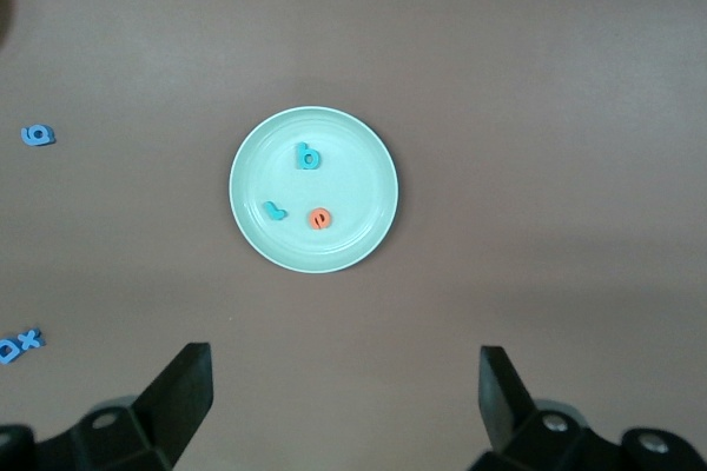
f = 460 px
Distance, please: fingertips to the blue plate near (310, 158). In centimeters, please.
About 40.2 cm.
